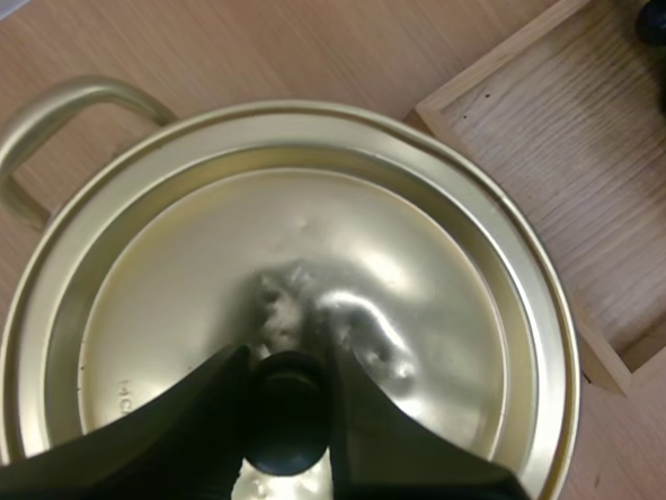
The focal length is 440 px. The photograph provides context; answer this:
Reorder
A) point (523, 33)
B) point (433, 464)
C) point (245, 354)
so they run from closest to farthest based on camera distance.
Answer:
point (433, 464) < point (245, 354) < point (523, 33)

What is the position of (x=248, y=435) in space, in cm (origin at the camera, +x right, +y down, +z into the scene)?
(-2.2, 4.8, 11.2)

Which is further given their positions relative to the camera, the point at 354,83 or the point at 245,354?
the point at 354,83

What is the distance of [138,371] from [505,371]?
0.388 feet

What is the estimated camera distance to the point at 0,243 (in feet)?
0.650

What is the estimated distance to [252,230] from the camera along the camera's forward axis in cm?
14.0

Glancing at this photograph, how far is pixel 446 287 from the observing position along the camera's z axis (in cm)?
14.1

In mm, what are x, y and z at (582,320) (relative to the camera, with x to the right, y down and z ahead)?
(110, 31, 191)

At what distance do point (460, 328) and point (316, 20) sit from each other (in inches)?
6.33

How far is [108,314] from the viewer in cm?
13.9

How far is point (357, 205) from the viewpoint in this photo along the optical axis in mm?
139

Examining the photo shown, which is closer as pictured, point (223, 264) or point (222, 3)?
point (223, 264)

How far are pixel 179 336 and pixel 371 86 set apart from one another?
14.6 cm

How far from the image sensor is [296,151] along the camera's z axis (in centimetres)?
13.5

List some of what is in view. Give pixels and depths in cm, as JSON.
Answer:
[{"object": "tray", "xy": [552, 130], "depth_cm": 20.9}, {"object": "pot", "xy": [28, 134], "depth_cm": 11.3}, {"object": "lid", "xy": [305, 242], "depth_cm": 14.0}]

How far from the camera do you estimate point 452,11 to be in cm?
21.6

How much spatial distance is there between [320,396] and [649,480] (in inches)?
8.21

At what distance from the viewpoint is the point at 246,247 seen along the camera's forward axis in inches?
5.50
